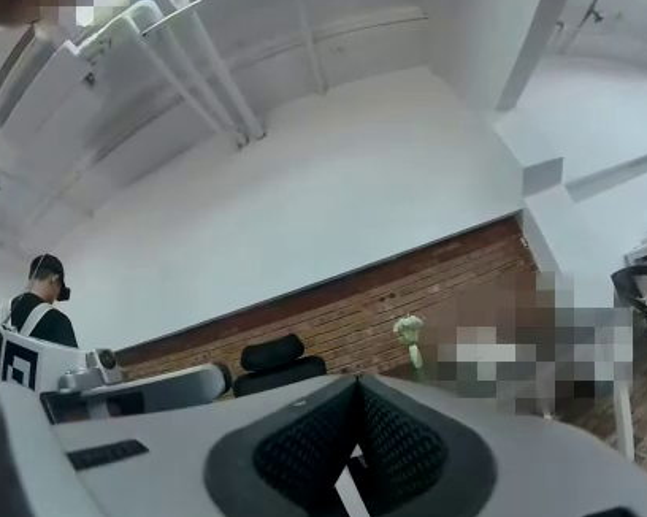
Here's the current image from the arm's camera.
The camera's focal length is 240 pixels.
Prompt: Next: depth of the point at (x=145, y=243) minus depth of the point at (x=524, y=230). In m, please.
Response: 0.67

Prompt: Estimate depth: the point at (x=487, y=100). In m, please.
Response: 1.34

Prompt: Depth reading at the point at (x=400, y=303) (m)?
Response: 1.50

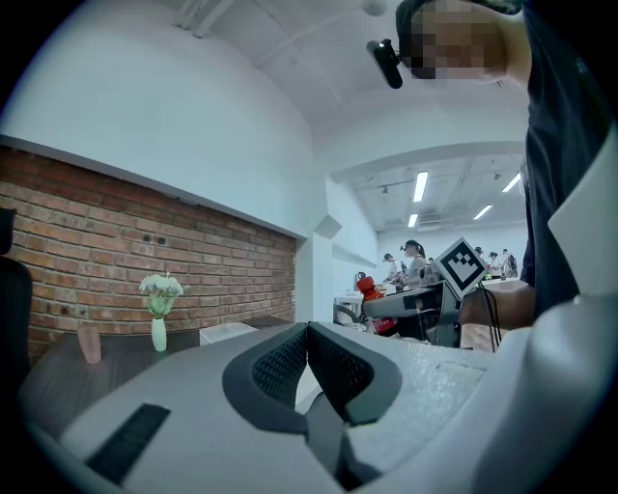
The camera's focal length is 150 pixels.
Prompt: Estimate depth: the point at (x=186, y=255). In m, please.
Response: 0.64

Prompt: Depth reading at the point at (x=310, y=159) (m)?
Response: 1.63

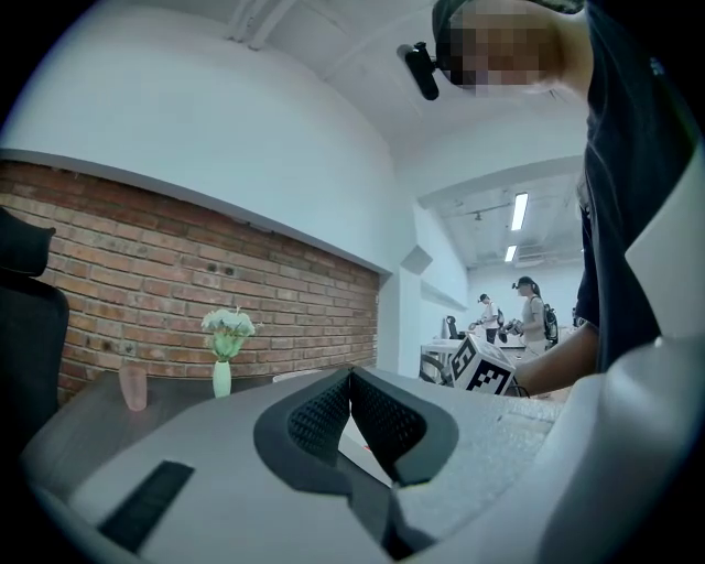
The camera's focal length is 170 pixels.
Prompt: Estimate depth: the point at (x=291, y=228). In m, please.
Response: 0.71

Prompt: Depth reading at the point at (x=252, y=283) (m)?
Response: 0.68

